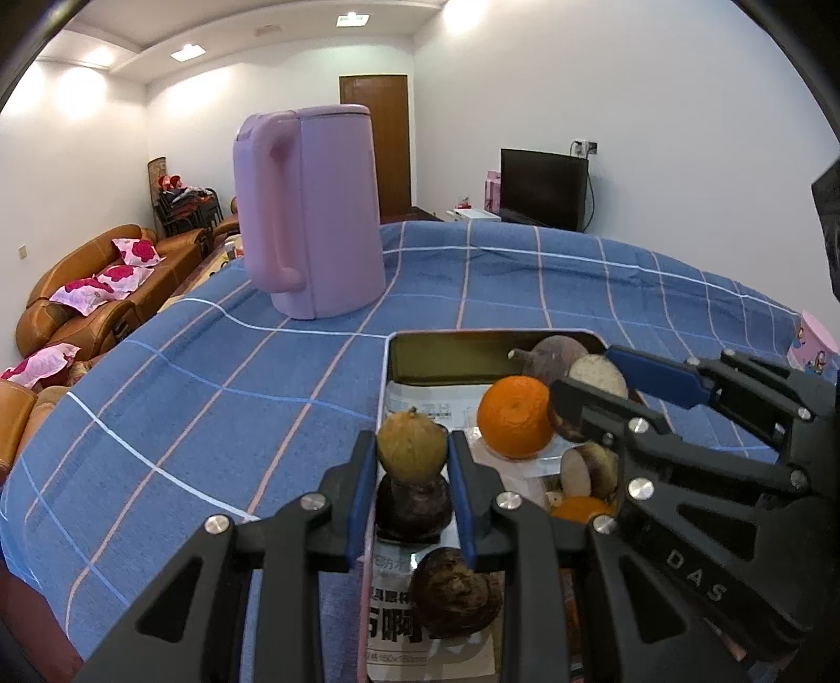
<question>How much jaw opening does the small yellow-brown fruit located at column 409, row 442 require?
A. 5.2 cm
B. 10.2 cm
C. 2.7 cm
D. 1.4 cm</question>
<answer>C</answer>
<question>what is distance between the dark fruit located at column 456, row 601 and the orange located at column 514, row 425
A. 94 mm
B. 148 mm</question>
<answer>A</answer>
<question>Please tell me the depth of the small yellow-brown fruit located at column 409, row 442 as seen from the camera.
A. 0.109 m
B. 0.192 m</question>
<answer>A</answer>
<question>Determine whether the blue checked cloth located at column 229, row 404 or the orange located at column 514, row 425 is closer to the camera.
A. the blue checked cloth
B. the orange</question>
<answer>B</answer>
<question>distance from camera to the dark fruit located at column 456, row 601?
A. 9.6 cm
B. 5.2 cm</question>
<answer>A</answer>
